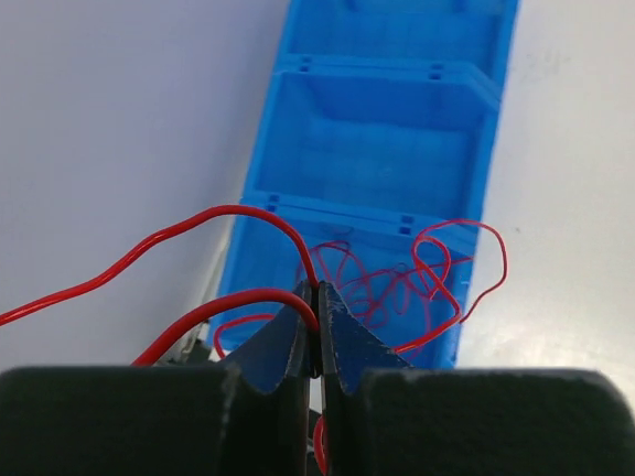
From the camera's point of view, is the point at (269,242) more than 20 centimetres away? Yes
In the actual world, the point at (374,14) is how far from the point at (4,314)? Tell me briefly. It's about 52.9 centimetres.
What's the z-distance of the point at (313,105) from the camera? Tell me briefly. Maybe 52.6 centimetres.
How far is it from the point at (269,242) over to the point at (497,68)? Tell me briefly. About 31.0 centimetres apart.
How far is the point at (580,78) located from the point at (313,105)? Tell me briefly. That's roughly 30.3 centimetres.
